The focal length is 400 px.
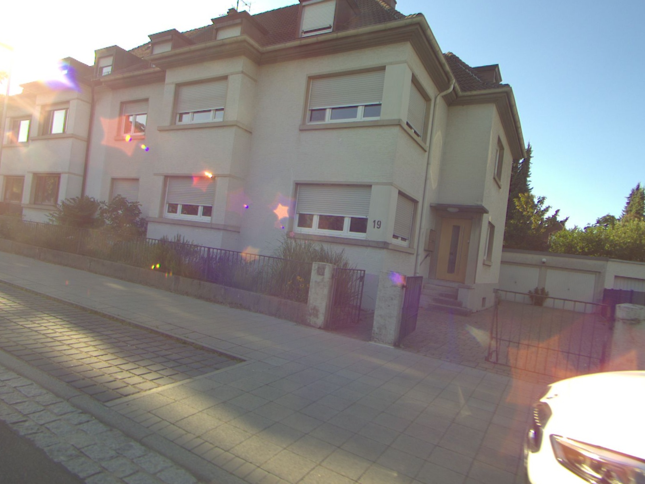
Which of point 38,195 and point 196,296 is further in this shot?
point 38,195

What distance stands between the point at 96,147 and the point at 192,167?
6953mm

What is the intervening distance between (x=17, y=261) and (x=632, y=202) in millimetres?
61670

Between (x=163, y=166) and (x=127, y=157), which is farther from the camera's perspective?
(x=127, y=157)

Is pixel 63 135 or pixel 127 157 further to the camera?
pixel 63 135

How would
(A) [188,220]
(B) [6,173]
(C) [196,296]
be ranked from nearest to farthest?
(C) [196,296], (A) [188,220], (B) [6,173]

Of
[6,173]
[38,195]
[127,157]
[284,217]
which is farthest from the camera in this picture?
[6,173]

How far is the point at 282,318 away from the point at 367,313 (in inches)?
95.5

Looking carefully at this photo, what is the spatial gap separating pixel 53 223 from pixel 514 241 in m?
34.3

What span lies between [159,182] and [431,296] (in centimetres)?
978

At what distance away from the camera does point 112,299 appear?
7900mm

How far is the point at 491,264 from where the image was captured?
1545 centimetres

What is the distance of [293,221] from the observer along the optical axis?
11.6 metres

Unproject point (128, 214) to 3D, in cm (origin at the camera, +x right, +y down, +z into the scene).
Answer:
(-661, -90, 1358)

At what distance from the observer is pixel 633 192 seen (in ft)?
169

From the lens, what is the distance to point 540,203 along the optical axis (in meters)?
36.1

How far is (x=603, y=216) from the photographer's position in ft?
135

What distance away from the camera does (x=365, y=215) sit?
1054 centimetres

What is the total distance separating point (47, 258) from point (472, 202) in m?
13.8

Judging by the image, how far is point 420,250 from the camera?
40.4ft

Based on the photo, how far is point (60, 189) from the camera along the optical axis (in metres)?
16.8

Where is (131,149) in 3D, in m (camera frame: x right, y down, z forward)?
(-7.49, -3.47, 15.64)

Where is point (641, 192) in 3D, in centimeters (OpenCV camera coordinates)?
(3868, -568, 4865)
